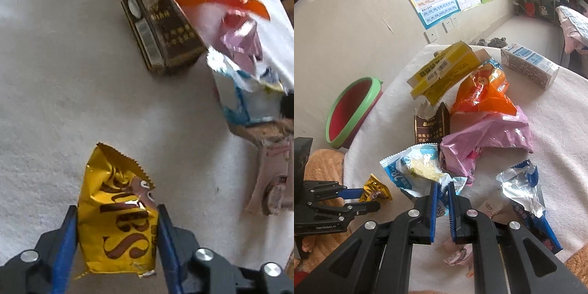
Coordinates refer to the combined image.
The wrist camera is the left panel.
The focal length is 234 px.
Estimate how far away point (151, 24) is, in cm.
14.8
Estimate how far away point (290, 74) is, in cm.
26.2
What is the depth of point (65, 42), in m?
0.14
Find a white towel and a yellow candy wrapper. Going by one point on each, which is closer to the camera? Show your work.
White towel: at (13, 86), depth ≈ 12.7 cm
Yellow candy wrapper: at (118, 218), depth ≈ 10.0 cm
Compare the depths: 10.0 < 12.7
Answer: yellow candy wrapper
